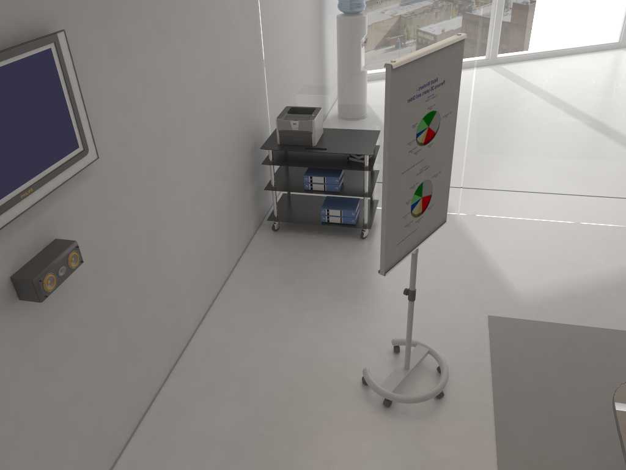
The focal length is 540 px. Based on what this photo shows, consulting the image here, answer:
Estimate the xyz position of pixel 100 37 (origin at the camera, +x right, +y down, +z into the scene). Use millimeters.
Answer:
(-1030, -956, 2630)

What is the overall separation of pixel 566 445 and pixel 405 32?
332 cm

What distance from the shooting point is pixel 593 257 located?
4603 mm

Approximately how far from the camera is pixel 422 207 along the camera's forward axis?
287 centimetres

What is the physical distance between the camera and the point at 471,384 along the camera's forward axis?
11.4 feet

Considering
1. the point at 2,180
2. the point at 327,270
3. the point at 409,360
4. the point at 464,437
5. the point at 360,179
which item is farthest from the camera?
the point at 360,179

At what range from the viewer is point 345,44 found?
472 cm

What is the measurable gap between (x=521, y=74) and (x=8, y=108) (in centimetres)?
390

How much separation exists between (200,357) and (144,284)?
80cm

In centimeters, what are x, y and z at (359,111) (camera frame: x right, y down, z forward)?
(43, -114, 500)

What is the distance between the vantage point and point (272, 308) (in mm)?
4200

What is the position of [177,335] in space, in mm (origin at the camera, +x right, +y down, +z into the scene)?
(-932, 688, 3730)

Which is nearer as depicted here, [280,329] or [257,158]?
[280,329]

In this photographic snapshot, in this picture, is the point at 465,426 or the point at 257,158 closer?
the point at 465,426

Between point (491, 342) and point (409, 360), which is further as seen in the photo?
point (491, 342)

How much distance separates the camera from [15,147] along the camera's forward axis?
6.86 ft

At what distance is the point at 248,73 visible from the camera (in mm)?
4639

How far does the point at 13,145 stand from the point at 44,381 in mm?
1071

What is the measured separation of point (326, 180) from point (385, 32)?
1340mm

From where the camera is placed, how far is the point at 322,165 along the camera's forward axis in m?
4.72

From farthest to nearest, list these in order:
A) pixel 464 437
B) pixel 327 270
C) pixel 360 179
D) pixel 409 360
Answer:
pixel 360 179 > pixel 327 270 > pixel 409 360 > pixel 464 437

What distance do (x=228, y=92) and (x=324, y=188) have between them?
1.20m

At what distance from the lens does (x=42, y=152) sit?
2.23m
